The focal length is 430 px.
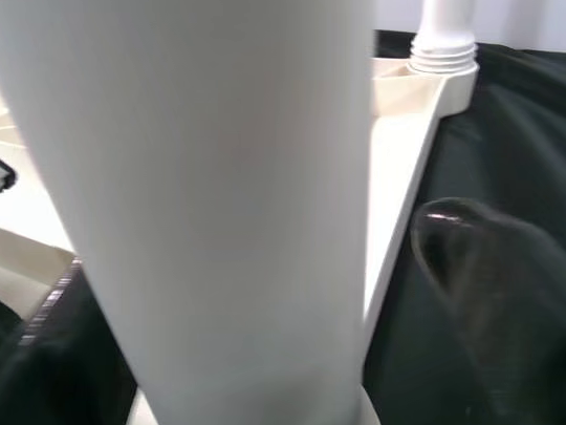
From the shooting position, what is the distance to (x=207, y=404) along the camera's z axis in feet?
0.210

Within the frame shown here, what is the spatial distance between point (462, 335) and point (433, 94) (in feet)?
1.138

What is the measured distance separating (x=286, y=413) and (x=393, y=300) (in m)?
0.155

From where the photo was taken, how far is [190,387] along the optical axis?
0.062m

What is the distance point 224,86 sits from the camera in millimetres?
44

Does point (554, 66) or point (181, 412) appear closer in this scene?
point (181, 412)

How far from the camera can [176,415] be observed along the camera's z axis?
66 mm

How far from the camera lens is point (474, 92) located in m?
0.451

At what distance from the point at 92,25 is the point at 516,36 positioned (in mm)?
597

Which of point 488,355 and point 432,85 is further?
point 432,85

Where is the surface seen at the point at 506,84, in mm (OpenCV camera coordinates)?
(236, -135, 451)

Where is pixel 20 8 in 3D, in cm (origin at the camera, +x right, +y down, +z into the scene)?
(-2.5, -1.9, 3.8)

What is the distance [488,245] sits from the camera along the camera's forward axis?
0.250 ft

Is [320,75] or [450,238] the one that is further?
[450,238]

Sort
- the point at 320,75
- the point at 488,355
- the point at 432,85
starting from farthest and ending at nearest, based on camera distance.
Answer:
1. the point at 432,85
2. the point at 488,355
3. the point at 320,75

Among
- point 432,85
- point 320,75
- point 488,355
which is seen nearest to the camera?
point 320,75

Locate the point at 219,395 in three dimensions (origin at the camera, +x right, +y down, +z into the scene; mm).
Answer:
(-9, 27, 63)

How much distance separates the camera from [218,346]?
0.192ft

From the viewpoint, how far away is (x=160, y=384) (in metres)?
0.063

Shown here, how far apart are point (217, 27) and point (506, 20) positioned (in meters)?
0.588

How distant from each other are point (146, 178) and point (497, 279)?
0.059 m

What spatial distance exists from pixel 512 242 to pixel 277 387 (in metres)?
0.046

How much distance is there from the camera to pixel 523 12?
50.3cm
